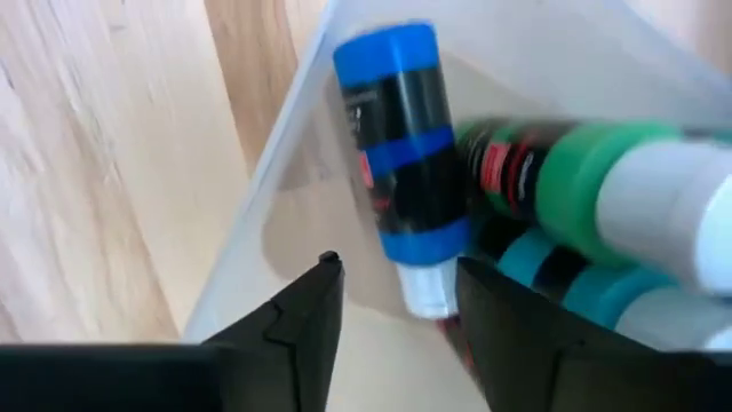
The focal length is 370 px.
From the fingertips, the distance to the bottle at (387,61) comes to 59 millimetres.
